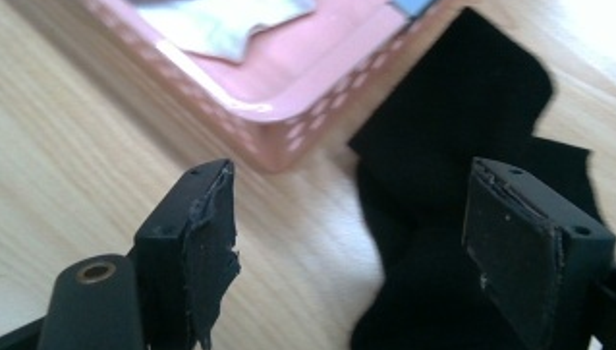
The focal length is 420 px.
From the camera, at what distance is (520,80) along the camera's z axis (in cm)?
21.8

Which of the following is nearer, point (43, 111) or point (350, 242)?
point (350, 242)

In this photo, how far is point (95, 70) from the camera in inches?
9.21

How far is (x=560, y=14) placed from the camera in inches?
9.40

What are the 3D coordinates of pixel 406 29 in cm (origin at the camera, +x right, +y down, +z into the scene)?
(3.5, -5.2, 14.8)

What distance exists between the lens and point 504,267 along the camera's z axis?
0.085 m

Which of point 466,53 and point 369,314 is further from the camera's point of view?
point 466,53

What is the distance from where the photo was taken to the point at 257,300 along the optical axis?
19.4 centimetres

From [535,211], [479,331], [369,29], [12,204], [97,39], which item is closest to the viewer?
[535,211]

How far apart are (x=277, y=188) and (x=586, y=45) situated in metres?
0.192

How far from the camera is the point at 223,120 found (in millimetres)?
199

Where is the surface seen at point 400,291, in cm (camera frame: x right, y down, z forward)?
(4.3, 5.3, 19.3)

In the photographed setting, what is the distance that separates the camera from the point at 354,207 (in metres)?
0.206

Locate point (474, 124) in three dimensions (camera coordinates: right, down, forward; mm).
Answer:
(84, -25, 210)

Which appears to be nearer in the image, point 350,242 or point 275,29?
point 350,242

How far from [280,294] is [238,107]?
0.328ft

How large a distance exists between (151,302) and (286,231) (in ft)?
0.440

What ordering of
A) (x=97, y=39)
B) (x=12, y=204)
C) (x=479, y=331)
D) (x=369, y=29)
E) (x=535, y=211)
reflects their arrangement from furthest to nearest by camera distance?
(x=97, y=39)
(x=12, y=204)
(x=479, y=331)
(x=369, y=29)
(x=535, y=211)

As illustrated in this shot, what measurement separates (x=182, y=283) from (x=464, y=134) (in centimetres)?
17.5

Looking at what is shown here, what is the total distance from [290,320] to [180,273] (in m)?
0.132

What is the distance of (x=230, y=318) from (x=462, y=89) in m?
0.161

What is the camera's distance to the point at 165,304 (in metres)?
0.071

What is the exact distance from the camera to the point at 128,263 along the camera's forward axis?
69mm
